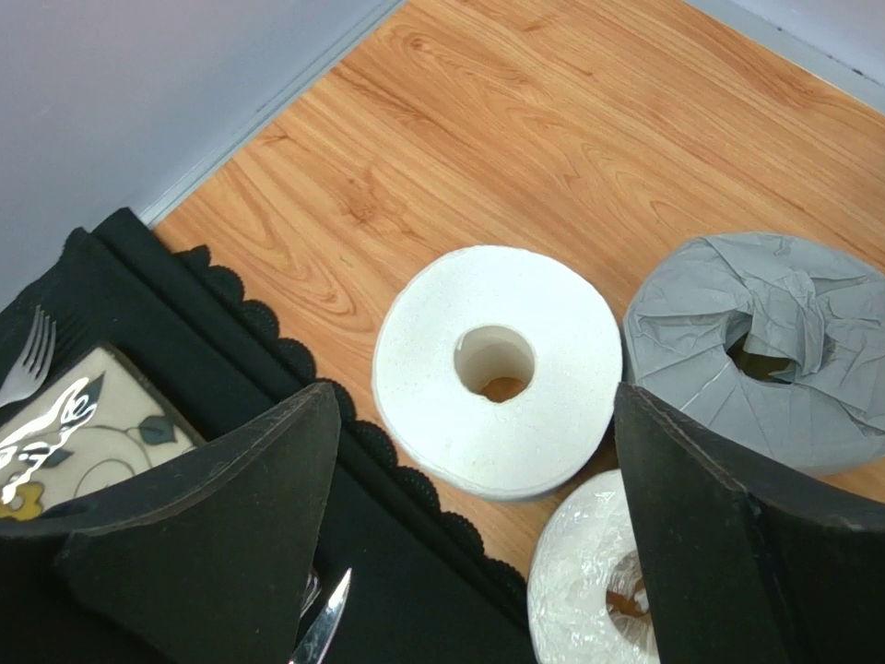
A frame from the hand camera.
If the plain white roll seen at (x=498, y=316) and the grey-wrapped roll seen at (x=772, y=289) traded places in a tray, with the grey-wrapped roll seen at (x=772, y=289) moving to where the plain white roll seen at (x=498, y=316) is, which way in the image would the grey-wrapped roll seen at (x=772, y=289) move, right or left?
left
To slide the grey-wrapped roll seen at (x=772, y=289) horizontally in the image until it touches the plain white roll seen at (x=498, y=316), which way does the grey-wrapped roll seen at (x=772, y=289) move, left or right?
left
